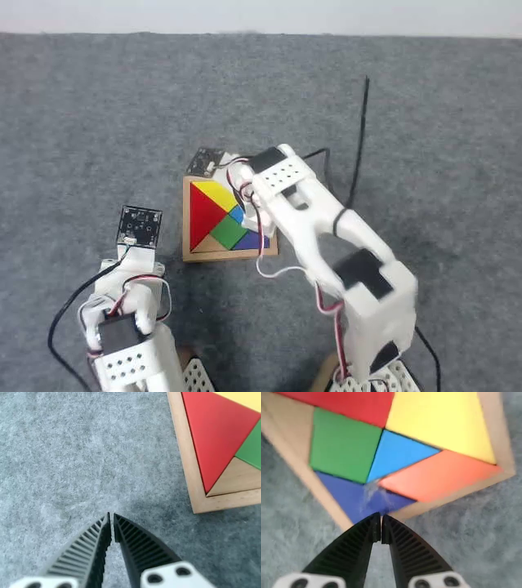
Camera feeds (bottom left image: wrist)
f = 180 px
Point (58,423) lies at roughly 177 millimeters from the camera.
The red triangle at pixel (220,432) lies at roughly 129 millimeters from the camera.
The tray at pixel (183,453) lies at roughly 136 millimeters from the camera.
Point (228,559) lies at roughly 122 millimeters from the camera.
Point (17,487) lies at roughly 177 millimeters from the camera.
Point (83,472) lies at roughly 161 millimeters from the camera.
